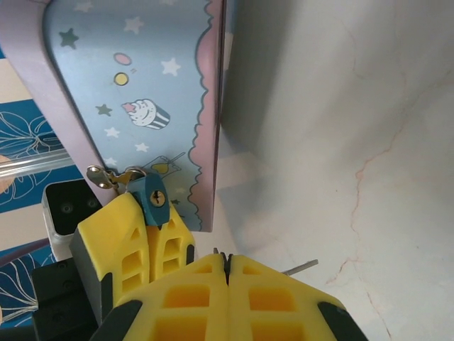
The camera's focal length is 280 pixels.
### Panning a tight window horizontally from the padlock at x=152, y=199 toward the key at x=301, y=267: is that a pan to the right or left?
Right

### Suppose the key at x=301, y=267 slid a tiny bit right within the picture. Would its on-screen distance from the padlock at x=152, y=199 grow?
Yes

